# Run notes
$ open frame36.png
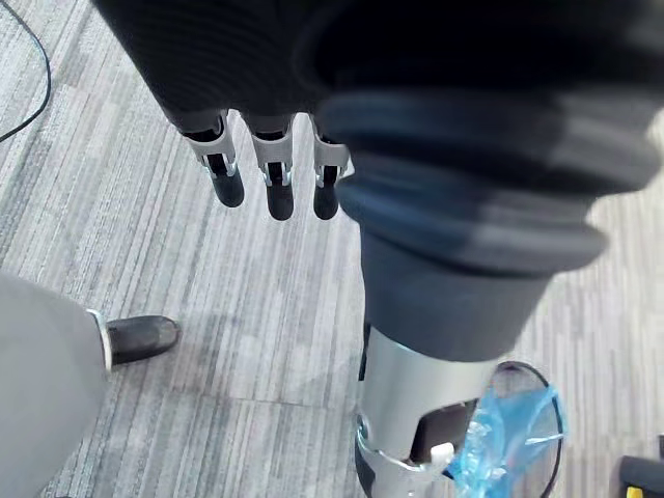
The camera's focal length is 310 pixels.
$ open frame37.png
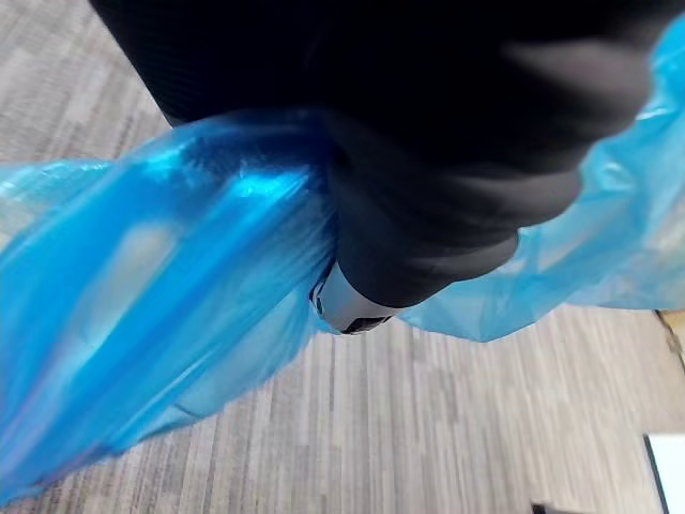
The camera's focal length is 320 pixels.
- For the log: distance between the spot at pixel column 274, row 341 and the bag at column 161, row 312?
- Roughly 46 mm
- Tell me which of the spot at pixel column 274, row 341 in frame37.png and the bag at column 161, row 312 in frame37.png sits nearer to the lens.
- The bag at column 161, row 312 in frame37.png
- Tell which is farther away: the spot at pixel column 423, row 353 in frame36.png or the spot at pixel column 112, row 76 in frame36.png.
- The spot at pixel column 112, row 76 in frame36.png
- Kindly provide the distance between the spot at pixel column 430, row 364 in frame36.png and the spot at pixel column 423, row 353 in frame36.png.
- Roughly 3 mm
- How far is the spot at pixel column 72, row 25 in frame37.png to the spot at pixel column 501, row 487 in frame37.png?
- Roughly 1621 mm
